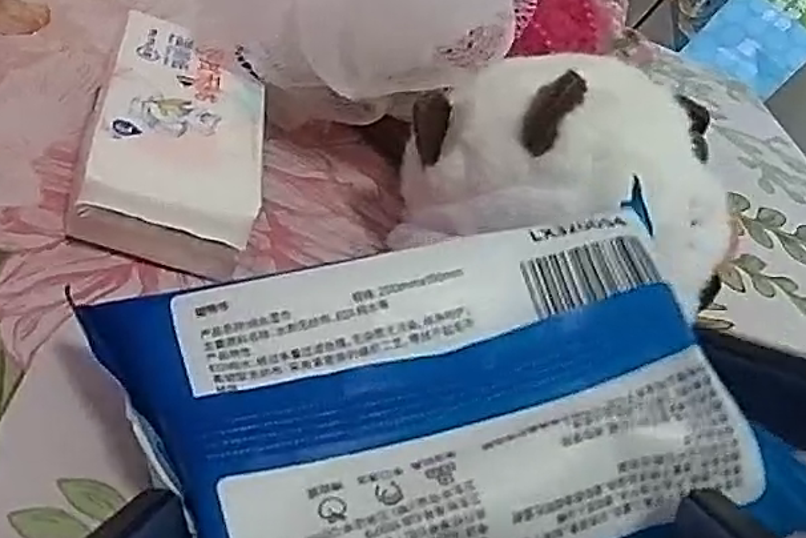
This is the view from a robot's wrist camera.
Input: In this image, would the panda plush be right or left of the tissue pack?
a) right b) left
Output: a) right
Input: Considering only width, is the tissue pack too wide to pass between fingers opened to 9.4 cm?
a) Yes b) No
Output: b) No
